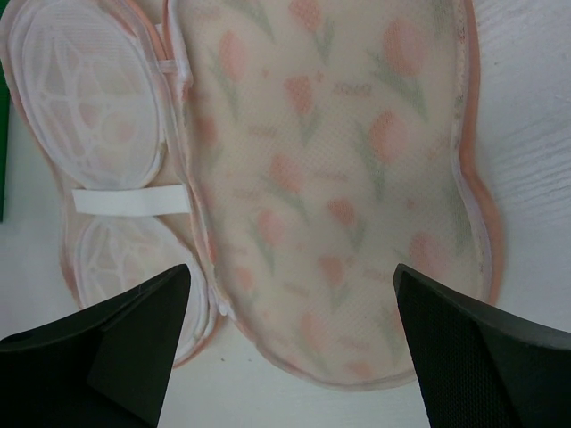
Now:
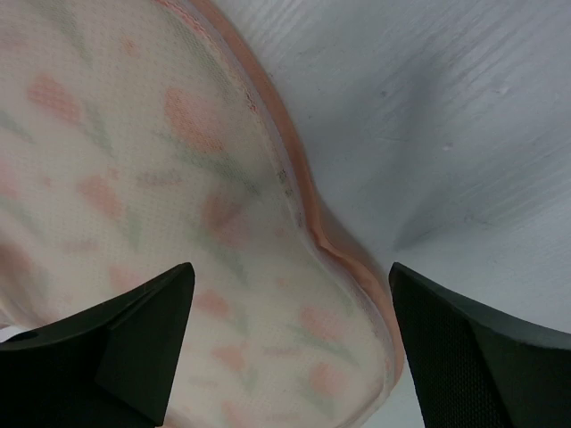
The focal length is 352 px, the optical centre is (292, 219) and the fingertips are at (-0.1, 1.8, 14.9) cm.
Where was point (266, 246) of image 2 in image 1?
[412, 166]
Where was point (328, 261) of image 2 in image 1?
[465, 187]
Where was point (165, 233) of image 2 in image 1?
[335, 135]
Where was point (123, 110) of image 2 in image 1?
[352, 29]
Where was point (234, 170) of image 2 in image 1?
[415, 94]
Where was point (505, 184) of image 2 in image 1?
out of view
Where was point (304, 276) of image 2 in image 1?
[434, 202]
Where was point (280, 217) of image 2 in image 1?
[437, 141]
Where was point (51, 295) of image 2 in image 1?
[216, 170]
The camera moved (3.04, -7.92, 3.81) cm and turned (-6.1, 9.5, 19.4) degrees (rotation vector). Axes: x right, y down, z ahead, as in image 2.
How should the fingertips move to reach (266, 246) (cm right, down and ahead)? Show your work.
In image 1: (412, 166)
Lens distortion: small
Corrected for the turn = (412, 166) rotated by (6.1, -9.5, -19.4) degrees = (323, 103)
Shift in y = 103 - 246 = -143 px
Pixels from centre = 103 - 219 = -116 px
Depth = (focal length * move down - pixels from centre * move ahead) / shift = (352 * (-7.92) - (-116) * 3.81) / (-143) = (-2787.84 - (-441.96)) / (-143) = -2345.88 / (-143) = 16.4 cm
Right of the camera = (x - centre x) * depth / focal length = (266 - 292) * 16.4 / 352 = -1.2 cm
Down from the camera = (y - centre y) * depth / focal length = (246 - 219) * 16.4 / 352 = 1.3 cm
Offset = (right, down, depth) - fingertips = (-1.2, 1.3, 16.4) - (-0.1, 1.8, 14.9) = (-1.1, -0.5, 1.5) cm
Between the fingers? maybe
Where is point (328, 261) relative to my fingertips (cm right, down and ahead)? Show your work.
In image 1: (465, 187)
Lens distortion: small
Corrected for the turn = (465, 187) rotated by (6.1, -9.5, -19.4) degrees = (376, 108)
Shift in y = 108 - 261 = -153 px
Pixels from centre = 108 - 219 = -111 px
Depth = (focal length * move down - pixels from centre * move ahead) / shift = (352 * (-7.92) - (-111) * 3.81) / (-153) = (-2787.84 - (-422.91)) / (-153) = -2364.93 / (-153) = 15.5 cm
Right of the camera = (x - centre x) * depth / focal length = (328 - 292) * 15.5 / 352 = 1.6 cm
Down from the camera = (y - centre y) * depth / focal length = (261 - 219) * 15.5 / 352 = 1.8 cm
Offset = (right, down, depth) - fingertips = (1.6, 1.8, 15.5) - (-0.1, 1.8, 14.9) = (1.7, 0.0, 0.6) cm
Between the fingers? yes
